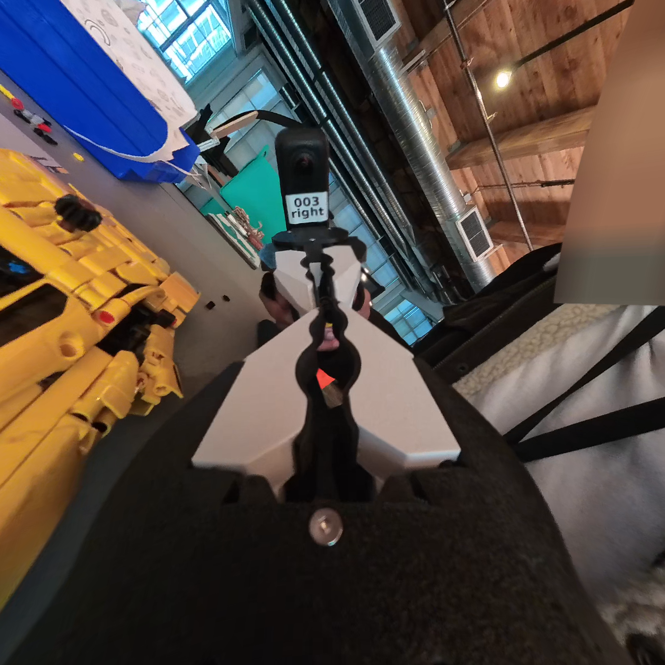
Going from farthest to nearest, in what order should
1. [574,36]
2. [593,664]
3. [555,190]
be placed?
1. [555,190]
2. [574,36]
3. [593,664]

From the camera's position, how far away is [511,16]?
2376 mm

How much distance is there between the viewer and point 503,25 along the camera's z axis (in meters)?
2.470

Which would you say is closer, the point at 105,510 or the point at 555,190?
the point at 105,510

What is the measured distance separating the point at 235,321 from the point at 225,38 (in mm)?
7173

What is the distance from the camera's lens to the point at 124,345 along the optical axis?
137mm

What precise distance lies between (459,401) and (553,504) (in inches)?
7.03

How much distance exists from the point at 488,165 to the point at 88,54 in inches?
174.42

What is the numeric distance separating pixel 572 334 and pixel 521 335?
0.127 feet

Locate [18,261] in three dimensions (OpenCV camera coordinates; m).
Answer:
(-0.094, -0.021, 0.084)

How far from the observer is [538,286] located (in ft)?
0.928

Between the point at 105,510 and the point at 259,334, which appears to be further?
the point at 259,334

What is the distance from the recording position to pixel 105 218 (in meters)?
0.197

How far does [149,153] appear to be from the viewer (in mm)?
365

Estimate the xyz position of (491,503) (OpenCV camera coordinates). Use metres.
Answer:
(0.033, 0.035, 0.057)

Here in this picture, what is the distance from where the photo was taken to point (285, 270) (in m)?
0.198

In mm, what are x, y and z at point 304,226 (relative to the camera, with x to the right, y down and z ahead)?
(-29, -108, 285)

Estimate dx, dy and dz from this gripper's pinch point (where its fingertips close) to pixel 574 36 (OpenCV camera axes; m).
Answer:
(1.773, -2.161, 1.895)

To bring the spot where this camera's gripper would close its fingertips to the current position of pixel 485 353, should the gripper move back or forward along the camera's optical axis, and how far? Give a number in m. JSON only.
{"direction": "forward", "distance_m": 0.120}

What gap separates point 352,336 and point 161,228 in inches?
15.79

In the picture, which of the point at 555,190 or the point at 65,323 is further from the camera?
the point at 555,190

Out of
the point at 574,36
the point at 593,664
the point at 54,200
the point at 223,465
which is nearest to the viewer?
the point at 593,664

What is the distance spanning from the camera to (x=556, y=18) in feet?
6.995

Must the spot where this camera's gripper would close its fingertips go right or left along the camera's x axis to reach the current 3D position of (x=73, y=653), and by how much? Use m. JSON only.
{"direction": "left", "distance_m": 0.035}

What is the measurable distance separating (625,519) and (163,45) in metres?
7.344

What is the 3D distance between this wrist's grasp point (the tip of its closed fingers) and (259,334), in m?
0.268

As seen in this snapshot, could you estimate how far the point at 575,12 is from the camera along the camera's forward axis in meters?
2.019
